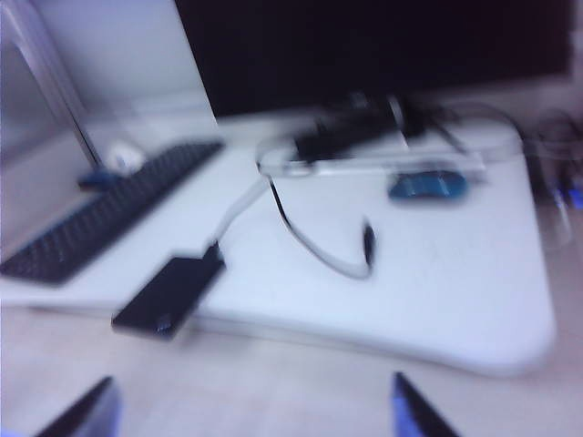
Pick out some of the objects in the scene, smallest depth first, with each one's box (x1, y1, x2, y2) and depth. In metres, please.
black external hard drive: [112, 244, 225, 339], 0.447 m
blue computer mouse: [389, 170, 468, 199], 0.494 m
black keyboard: [0, 142, 222, 284], 0.582 m
black cable: [537, 107, 583, 144], 0.637 m
black monitor: [176, 0, 571, 117], 0.656 m
black cable: [214, 178, 269, 241], 0.673 m
black cable: [425, 102, 527, 154], 0.687 m

